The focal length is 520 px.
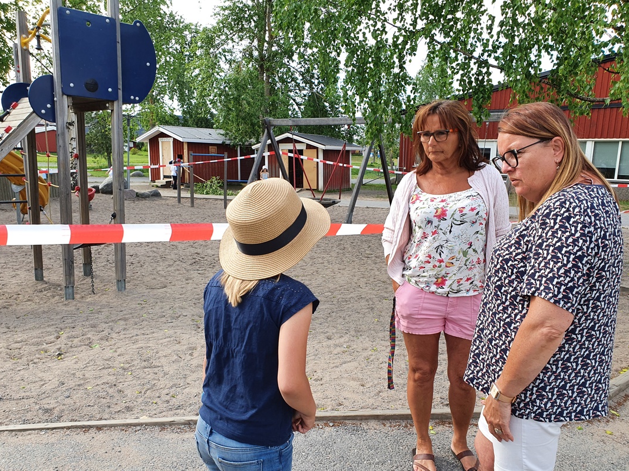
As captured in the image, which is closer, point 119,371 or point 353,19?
point 119,371

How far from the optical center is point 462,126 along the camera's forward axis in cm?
253

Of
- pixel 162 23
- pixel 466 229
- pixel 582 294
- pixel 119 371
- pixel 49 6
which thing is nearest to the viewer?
pixel 582 294

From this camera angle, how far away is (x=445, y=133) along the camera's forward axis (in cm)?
252

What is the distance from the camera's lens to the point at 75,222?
12.9 metres

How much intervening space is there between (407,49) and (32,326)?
241 inches

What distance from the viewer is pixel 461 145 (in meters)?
2.55

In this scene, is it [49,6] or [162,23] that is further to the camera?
[162,23]

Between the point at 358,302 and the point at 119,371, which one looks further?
the point at 358,302

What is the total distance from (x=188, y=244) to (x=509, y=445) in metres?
8.45

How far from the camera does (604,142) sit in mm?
18953

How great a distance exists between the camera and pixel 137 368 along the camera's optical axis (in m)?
3.92

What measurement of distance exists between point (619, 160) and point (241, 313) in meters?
20.9

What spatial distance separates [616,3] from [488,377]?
686 cm

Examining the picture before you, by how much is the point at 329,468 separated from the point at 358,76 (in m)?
6.39

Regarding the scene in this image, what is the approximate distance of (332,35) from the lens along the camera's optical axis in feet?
25.7

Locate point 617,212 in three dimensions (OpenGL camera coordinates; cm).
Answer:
(92, 7, -154)

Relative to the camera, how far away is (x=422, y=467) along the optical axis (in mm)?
2609

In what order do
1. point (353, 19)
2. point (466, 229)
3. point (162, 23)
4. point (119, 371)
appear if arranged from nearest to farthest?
point (466, 229) < point (119, 371) < point (353, 19) < point (162, 23)

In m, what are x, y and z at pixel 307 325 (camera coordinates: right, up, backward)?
(-0.02, -0.26, -1.52)

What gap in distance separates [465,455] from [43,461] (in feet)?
7.14

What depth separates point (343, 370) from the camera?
12.8 feet

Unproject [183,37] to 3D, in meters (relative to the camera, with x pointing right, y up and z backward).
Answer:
(-8.88, 13.43, -35.36)
